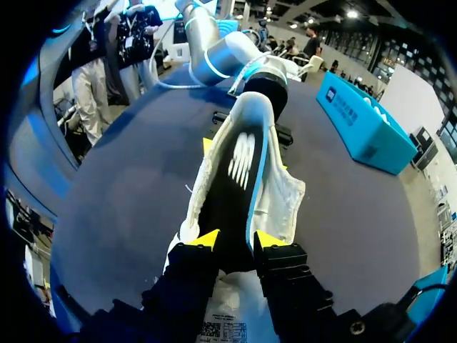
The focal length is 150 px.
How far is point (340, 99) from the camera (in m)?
0.350
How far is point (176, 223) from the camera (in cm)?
17.5
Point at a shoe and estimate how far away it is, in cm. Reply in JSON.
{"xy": [245, 193], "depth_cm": 16.1}
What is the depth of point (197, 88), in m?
0.407
